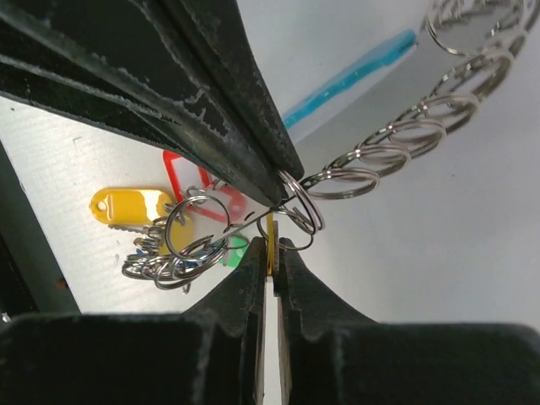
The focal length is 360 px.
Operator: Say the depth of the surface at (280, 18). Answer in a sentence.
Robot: From the viewpoint of this photo, the surface at (280, 18) is 21.1 cm away.
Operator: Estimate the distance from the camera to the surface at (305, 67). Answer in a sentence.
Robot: Measured from the camera, the surface at (305, 67) is 21.8 cm away.
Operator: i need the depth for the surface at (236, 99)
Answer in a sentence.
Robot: Judging by eye, the surface at (236, 99) is 7.5 cm from the camera.
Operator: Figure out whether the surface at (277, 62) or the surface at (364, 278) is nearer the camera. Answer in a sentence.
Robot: Between the surface at (364, 278) and the surface at (277, 62), the one more in the foreground is the surface at (277, 62).
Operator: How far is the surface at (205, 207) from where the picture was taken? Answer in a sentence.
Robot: The distance between the lens and the surface at (205, 207) is 22.8 cm.
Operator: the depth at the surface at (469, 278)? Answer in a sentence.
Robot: The camera's distance to the surface at (469, 278) comes out to 26.0 cm.
